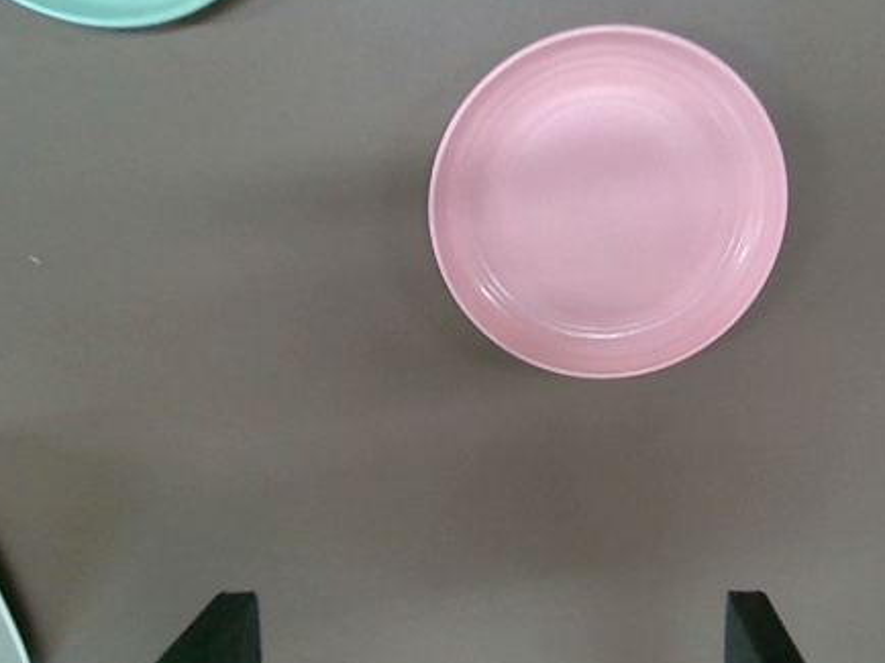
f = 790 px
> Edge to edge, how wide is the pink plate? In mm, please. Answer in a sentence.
It's about 196 mm across.
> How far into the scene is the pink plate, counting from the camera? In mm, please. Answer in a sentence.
I'd say 446 mm.
